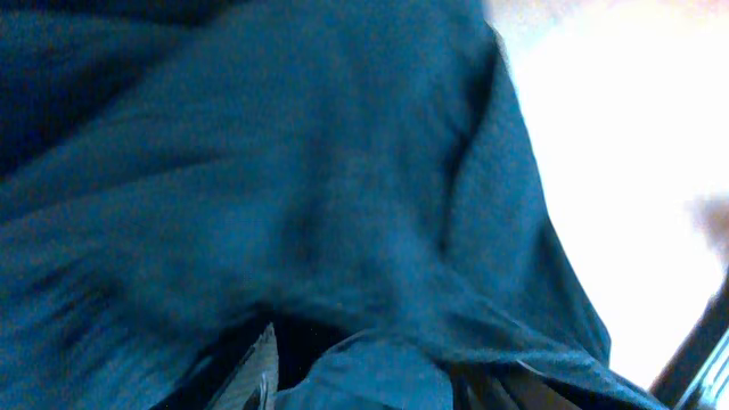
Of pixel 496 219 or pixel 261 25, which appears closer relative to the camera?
pixel 261 25

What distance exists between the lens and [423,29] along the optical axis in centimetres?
18.6

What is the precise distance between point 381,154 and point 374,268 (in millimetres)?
57

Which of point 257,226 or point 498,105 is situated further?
point 498,105

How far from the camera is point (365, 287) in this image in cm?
18.1

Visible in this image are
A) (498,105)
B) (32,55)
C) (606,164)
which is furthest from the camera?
(606,164)

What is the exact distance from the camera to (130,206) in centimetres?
13.8

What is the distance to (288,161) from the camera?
164 mm

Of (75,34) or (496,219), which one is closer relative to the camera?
(75,34)

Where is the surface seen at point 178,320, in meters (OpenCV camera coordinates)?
(-0.078, 0.048, 0.154)

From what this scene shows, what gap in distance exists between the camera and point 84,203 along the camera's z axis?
13.4 centimetres

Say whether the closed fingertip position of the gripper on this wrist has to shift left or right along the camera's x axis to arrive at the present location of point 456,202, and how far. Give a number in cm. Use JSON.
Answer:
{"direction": "right", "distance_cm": 5.1}

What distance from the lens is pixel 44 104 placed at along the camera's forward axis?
12.9 centimetres

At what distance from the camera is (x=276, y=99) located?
0.158m

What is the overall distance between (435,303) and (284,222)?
90 mm

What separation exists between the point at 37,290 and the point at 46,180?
0.040m

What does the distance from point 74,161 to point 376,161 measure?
123 millimetres

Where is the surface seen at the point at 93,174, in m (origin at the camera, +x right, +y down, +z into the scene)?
(-0.099, -0.011, 0.134)

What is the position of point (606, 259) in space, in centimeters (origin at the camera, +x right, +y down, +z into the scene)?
(20.6, 4.5, 31.2)

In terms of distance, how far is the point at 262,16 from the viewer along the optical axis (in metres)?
0.152

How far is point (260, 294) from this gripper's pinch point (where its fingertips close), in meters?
0.085

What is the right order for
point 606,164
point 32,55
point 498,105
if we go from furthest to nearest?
point 606,164
point 498,105
point 32,55

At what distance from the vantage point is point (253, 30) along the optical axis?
0.151 meters

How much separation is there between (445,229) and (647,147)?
238 millimetres

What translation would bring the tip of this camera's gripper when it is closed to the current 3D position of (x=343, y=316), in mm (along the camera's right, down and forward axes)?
(-10, 20, 85)

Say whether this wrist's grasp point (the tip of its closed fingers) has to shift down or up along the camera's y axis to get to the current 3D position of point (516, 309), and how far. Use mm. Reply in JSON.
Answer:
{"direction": "down", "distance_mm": 29}

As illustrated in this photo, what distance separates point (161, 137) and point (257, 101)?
0.040 metres
